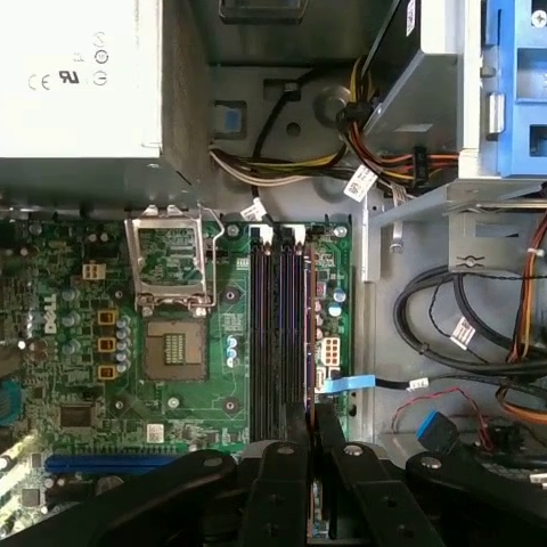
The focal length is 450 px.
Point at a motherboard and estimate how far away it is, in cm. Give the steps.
Pixel: (135, 381)
Edges: (10, 376), (350, 366)
Span in the image = sqrt((350 - 10)^2 + (376 - 366)^2) = 340 px
Real span ≈ 22.9 cm
Depth = focal length * real span / span in the image = 450 * 22.9 / 340 = 30.3 cm
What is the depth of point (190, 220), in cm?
27.5
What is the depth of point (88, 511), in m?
0.086
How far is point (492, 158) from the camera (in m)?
0.158
